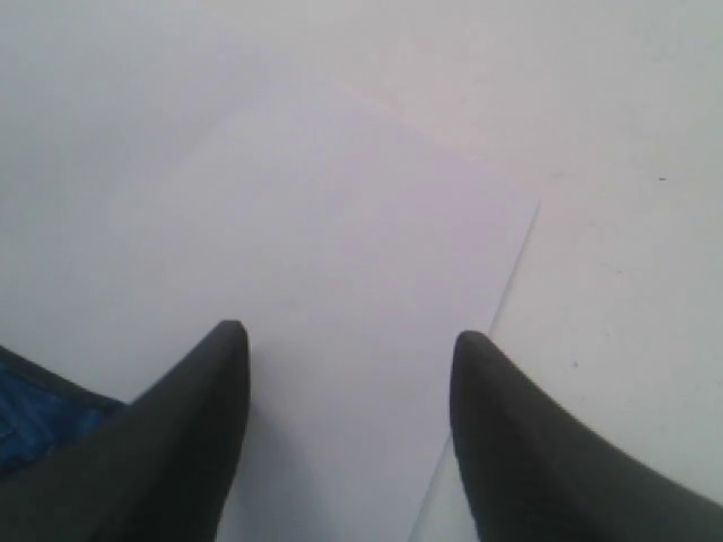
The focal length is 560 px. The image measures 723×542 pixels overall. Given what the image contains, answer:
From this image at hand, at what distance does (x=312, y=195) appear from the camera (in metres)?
0.15

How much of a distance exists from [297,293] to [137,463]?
73mm

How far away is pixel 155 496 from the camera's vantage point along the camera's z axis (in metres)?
0.07

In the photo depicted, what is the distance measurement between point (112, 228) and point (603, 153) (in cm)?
14.0

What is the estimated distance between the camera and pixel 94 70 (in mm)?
150

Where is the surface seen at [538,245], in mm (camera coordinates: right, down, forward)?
(50, -1, 155)

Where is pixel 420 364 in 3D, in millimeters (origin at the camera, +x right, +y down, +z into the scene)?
(15, 29, 139)

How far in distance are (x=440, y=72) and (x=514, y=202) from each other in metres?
0.05

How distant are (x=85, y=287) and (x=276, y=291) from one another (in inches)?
1.74

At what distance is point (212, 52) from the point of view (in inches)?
6.23

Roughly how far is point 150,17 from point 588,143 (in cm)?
13.3

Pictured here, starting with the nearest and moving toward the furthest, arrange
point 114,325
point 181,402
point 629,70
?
1. point 181,402
2. point 114,325
3. point 629,70

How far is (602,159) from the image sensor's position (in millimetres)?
168

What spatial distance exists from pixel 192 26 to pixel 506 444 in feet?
0.45

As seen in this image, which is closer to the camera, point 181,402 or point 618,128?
point 181,402

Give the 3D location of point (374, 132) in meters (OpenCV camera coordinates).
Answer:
(0.004, -0.033, 0.158)

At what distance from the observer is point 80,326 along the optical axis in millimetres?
129

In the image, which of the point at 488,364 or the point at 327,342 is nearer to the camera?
the point at 488,364

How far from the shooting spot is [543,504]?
69 mm

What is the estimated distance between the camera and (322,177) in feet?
0.50

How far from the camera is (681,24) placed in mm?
192

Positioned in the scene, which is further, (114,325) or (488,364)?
(114,325)

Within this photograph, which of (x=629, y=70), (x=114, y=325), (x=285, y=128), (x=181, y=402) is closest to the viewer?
(x=181, y=402)
